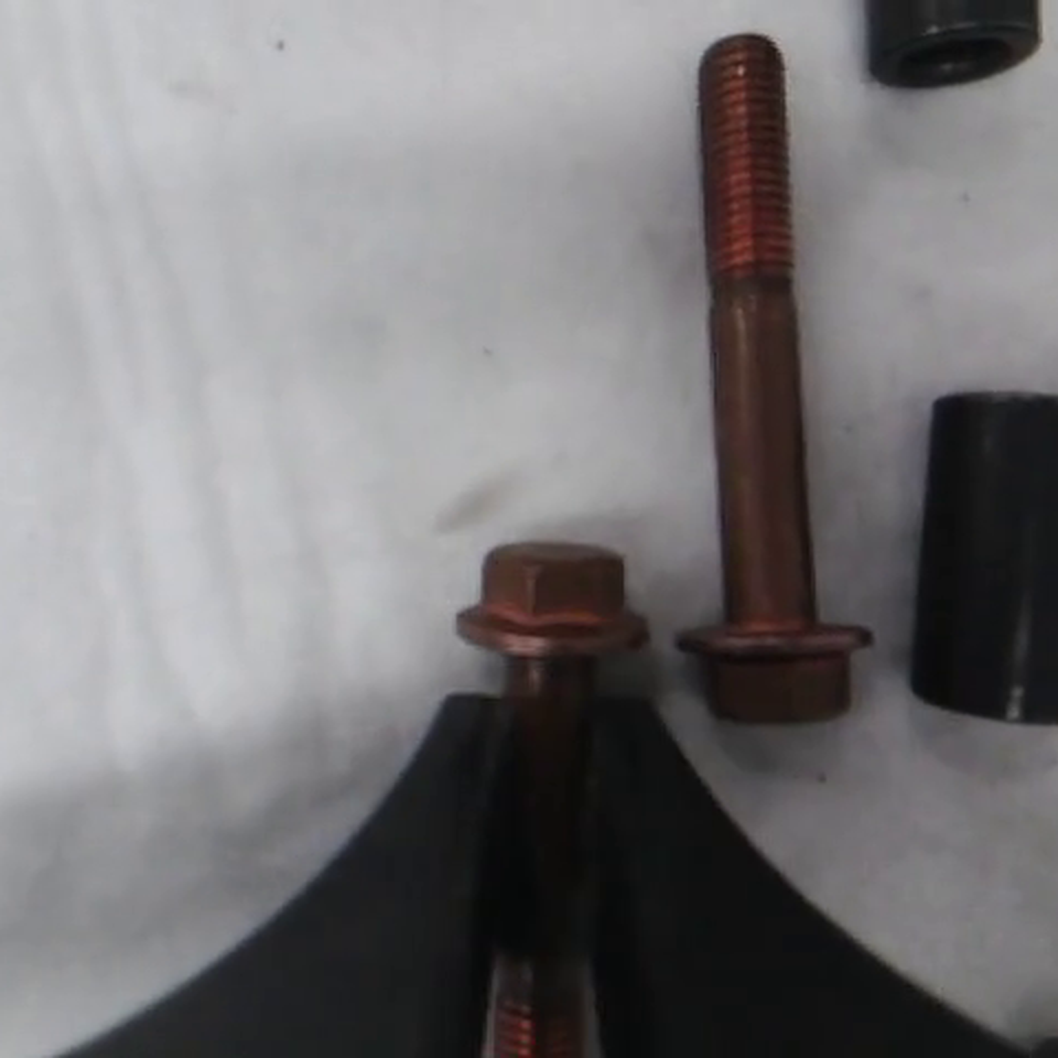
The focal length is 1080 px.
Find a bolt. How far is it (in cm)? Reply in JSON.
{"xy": [779, 666], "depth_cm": 11.1}
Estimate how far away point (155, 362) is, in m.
0.120
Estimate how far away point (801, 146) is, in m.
0.124
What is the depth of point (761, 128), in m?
0.116
